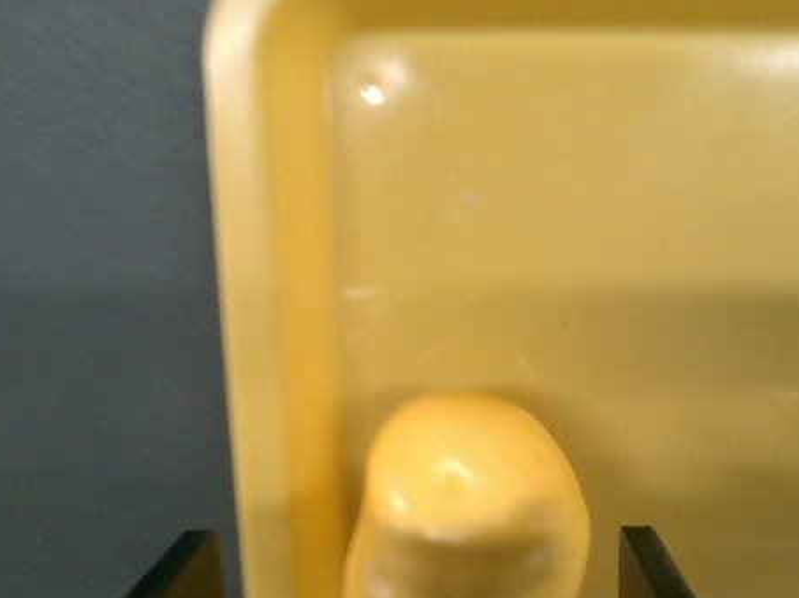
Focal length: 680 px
The Euclidean distance from the gripper fingertips to the lumpy yellow toy potato is 22 mm.
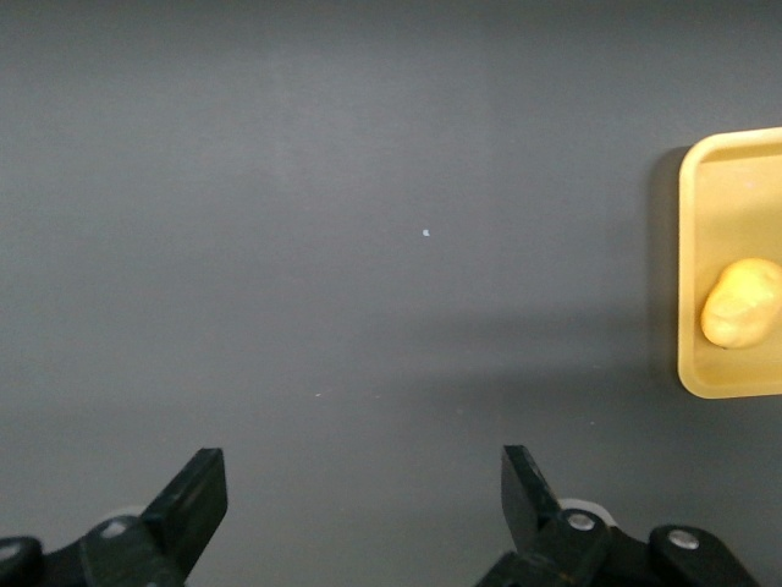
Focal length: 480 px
The Euclidean distance from the gripper fingertips to the tray at (690,257) is 432 mm.
